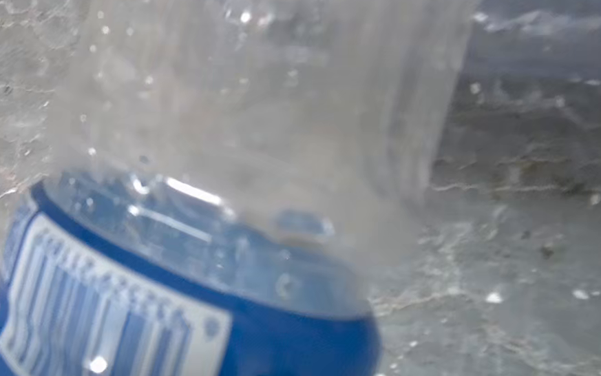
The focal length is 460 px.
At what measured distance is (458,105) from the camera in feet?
0.72

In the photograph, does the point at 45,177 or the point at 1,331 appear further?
the point at 45,177

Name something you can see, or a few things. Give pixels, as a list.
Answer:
- blue-label bottle (234, 144)

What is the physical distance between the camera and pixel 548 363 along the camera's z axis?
22.3 cm

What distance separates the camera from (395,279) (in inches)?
8.75

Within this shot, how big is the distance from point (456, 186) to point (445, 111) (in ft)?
0.10

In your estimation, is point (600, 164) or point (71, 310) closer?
point (71, 310)

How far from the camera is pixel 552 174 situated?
0.725 feet

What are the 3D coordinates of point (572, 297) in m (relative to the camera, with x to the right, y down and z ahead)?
(0.092, 0.035, 0.222)

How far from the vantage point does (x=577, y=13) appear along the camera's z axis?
219 millimetres

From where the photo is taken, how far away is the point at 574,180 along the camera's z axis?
221 mm

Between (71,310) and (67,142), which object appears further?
(67,142)

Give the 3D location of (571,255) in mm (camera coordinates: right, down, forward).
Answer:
(92, 21, 222)

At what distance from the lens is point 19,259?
0.06 meters

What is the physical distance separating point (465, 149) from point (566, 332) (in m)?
0.07

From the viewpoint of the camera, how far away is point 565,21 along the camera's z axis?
219 mm

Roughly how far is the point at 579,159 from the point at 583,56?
0.04 m

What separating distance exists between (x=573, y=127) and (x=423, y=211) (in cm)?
5.9
